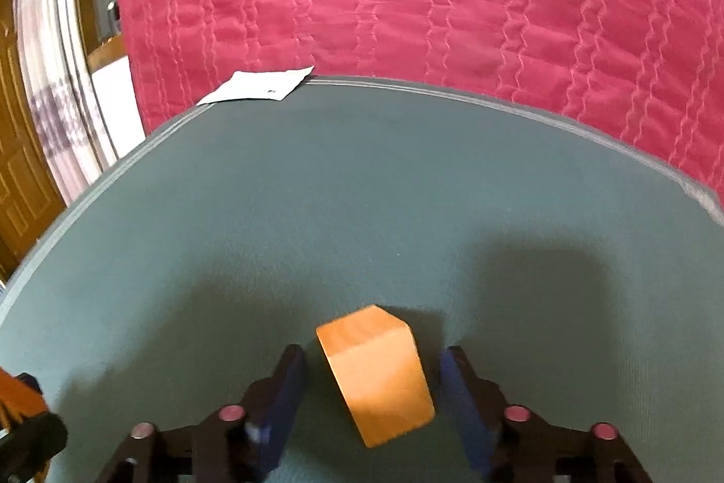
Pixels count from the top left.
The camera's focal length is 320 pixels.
the orange wooden cube seen at column 370, row 348 width (real) - 0.029 metres
depth at the orange wooden cube seen at column 370, row 348 - 0.103 metres
